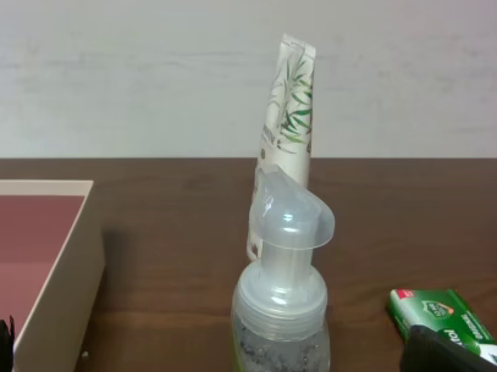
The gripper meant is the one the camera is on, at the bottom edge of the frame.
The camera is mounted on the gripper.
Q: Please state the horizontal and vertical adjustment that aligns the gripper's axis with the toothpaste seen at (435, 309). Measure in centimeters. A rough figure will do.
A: right: 18, then down: 12
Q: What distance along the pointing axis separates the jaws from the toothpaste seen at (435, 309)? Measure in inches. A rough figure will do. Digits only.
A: 7
